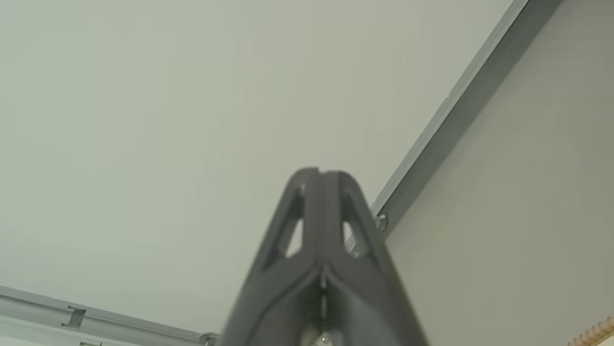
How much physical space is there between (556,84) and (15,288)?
3.231 feet

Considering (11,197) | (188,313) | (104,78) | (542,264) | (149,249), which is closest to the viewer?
(542,264)

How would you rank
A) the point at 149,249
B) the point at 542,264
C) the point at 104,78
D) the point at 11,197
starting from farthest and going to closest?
the point at 149,249, the point at 11,197, the point at 104,78, the point at 542,264

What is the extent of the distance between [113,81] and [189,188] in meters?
0.219

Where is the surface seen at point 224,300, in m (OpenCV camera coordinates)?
(-0.161, 0.247, 1.090)

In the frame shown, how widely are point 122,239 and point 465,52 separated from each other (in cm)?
65.4

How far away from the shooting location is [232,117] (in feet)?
2.800

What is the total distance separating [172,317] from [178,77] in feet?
1.727

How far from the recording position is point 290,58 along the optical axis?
803 millimetres

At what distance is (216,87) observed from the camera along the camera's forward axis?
2.699 ft

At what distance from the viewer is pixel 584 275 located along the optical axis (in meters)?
0.632

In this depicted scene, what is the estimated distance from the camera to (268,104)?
846 millimetres

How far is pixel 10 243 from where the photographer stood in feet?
3.164

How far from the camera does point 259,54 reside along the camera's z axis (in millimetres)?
797

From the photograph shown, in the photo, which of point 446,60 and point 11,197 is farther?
point 11,197

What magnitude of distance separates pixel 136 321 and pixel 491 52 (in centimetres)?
81.6

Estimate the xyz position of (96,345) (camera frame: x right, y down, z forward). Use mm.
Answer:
(-368, 301, 979)

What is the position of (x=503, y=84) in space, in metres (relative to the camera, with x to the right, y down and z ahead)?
(0.310, -0.140, 0.869)

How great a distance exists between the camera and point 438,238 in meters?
0.908

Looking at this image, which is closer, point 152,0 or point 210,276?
point 152,0

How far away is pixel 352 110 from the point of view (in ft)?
2.832

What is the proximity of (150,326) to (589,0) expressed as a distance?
0.948 metres

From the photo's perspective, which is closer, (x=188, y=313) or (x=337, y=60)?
(x=337, y=60)
